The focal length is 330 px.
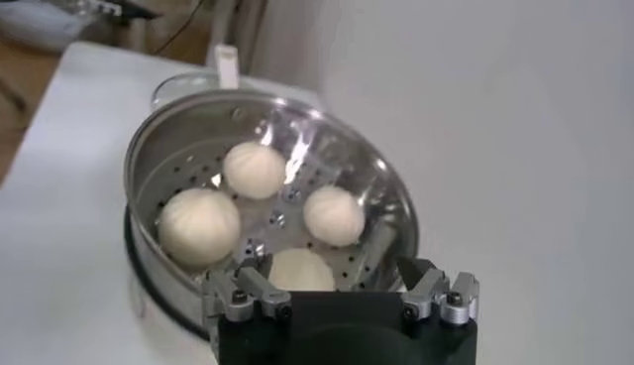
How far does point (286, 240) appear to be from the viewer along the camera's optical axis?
1.297 feet

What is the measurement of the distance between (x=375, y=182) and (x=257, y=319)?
29.1cm

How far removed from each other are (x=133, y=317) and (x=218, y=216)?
0.598ft

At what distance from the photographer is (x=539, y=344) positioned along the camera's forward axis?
0.41 m

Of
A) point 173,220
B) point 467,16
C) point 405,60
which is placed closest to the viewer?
point 173,220

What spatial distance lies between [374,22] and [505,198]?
0.57 metres

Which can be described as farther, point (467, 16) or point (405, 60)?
point (405, 60)

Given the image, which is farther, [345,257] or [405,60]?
[405,60]

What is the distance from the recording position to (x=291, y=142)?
0.45 meters

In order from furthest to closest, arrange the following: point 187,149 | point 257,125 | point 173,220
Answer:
point 257,125
point 187,149
point 173,220

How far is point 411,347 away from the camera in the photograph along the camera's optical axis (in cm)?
13.5

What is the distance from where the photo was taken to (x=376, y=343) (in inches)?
5.28

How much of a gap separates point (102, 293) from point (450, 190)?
0.54 metres

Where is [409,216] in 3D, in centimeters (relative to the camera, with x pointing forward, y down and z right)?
(36.9, 3.4, 10.0)

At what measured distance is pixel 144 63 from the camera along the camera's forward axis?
0.67m

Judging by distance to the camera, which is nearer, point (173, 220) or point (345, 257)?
point (173, 220)

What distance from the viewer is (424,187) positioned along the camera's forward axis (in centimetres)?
63.1

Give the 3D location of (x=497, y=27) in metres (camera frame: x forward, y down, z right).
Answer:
(0.491, -0.239, 0.267)

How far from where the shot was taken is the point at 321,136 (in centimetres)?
43.9

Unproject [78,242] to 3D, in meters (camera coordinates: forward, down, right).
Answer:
(0.422, 0.073, -0.314)

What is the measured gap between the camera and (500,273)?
46.6cm

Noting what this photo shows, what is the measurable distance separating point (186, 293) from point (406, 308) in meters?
0.19

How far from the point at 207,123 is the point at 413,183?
1.397 feet
